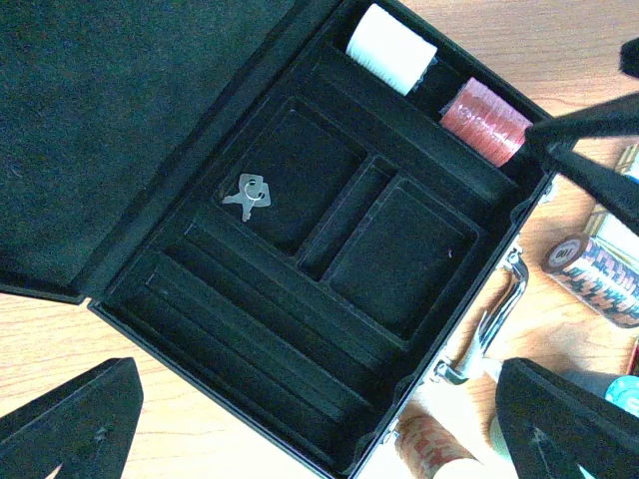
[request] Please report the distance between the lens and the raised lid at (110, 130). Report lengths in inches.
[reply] 8.1 in
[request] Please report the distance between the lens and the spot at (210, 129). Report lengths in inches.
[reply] 10.0 in
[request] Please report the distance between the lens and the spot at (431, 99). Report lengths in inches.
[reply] 11.6 in
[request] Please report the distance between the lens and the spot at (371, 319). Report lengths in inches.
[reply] 10.5 in
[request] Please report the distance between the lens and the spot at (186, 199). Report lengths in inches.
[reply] 10.1 in
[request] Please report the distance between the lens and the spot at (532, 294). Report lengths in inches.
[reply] 11.9 in
